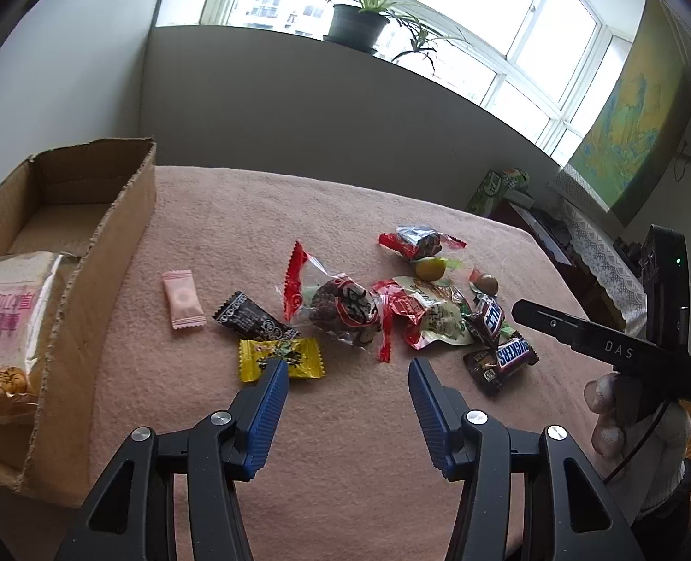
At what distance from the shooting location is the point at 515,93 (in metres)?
1.31

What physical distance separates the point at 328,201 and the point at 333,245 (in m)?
0.08

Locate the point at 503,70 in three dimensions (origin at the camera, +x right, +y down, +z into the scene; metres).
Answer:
(0.946, -1.288, 1.161)

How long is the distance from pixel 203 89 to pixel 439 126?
65.1 cm

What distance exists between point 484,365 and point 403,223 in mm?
190

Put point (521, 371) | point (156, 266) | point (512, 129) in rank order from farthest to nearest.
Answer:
point (512, 129) > point (521, 371) > point (156, 266)

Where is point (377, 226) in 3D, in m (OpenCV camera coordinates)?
(0.035, -0.058, 0.301)

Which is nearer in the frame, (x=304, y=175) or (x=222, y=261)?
(x=222, y=261)

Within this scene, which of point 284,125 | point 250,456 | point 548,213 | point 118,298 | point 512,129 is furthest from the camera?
point 548,213

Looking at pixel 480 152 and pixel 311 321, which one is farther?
pixel 480 152

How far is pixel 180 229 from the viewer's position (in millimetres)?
204

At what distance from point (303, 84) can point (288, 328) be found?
0.64 m

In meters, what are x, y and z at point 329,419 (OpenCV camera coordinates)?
(-0.009, 0.076, 0.143)

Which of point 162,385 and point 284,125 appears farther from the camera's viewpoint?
point 284,125

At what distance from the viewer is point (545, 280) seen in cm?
38.1

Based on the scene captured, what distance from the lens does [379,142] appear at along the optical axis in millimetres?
728

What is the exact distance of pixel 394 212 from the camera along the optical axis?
33.6cm

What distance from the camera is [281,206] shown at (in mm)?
268

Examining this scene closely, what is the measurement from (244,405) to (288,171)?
744 mm

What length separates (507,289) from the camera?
0.31 m

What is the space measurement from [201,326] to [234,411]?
3.75 inches

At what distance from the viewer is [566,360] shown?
252 mm

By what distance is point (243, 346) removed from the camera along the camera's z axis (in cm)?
15.2
